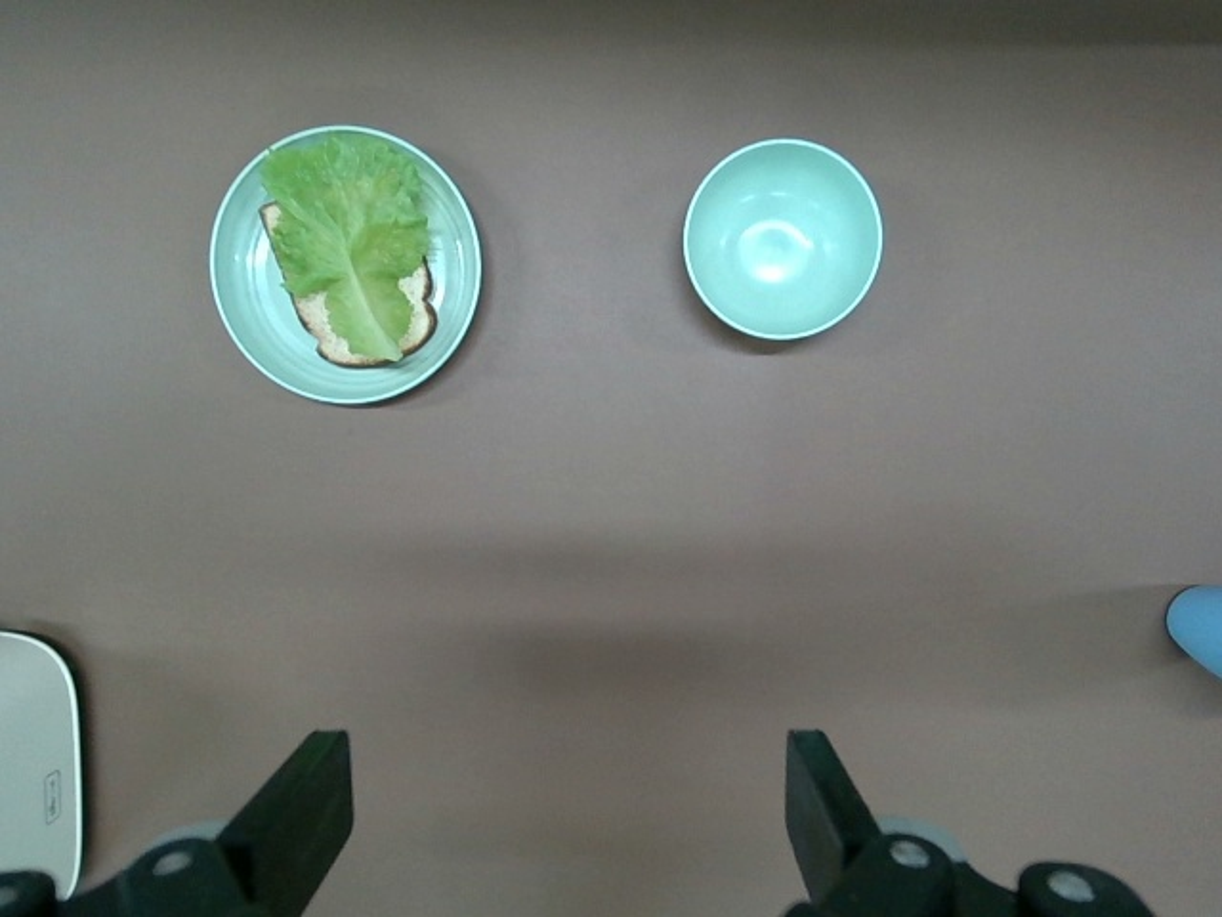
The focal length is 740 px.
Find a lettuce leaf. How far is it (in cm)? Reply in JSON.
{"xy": [350, 234], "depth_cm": 52.6}
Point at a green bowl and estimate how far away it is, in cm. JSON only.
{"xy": [783, 230], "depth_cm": 54.0}
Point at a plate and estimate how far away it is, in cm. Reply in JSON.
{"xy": [260, 319], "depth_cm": 55.2}
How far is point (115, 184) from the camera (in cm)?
55.9
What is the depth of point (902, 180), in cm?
54.7
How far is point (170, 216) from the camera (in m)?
0.561
